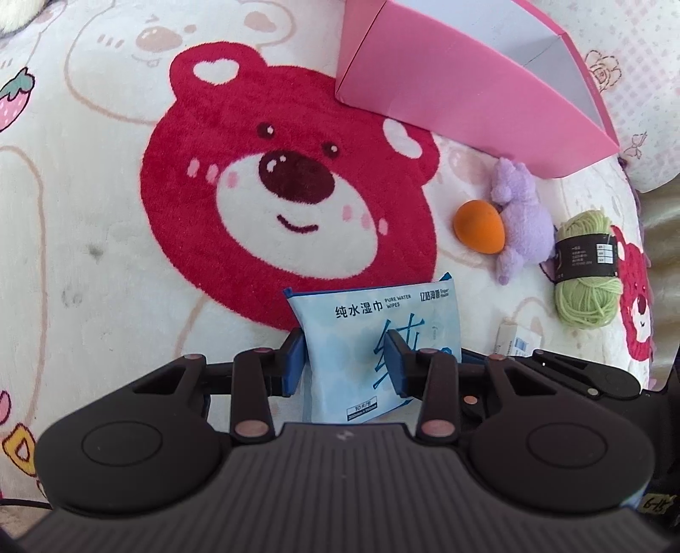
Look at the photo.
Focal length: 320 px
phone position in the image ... not found
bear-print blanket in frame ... yes
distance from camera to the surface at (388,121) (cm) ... 25
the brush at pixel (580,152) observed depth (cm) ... brush not found
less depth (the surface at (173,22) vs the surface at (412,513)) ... surface at (412,513)
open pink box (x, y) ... (446,85)
